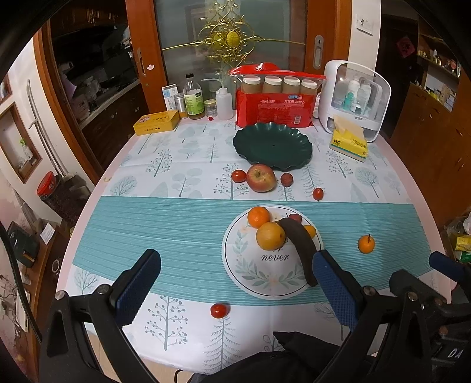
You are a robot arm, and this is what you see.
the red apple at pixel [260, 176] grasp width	6.5 cm
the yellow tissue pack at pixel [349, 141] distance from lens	48.6 cm
